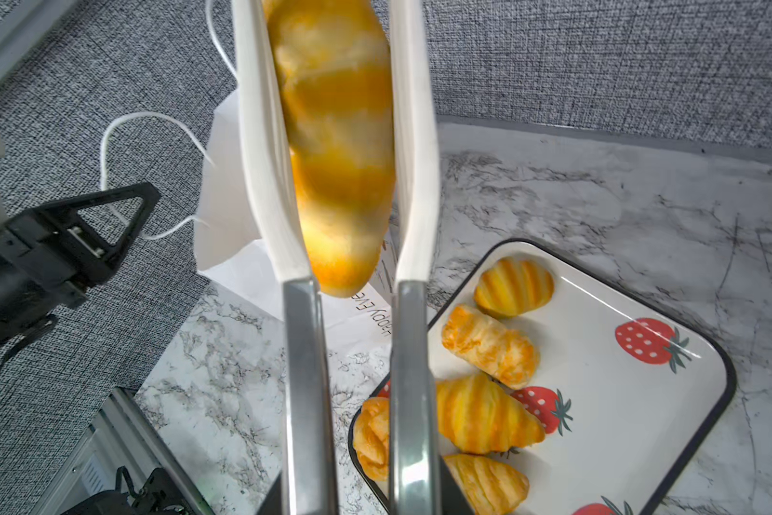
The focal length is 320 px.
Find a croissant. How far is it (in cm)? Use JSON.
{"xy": [499, 350], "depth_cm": 36.4}
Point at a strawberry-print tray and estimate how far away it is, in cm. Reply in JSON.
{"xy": [628, 392], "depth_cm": 34.3}
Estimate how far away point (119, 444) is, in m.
0.577
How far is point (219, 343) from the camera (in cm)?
58.9
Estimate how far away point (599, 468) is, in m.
0.327
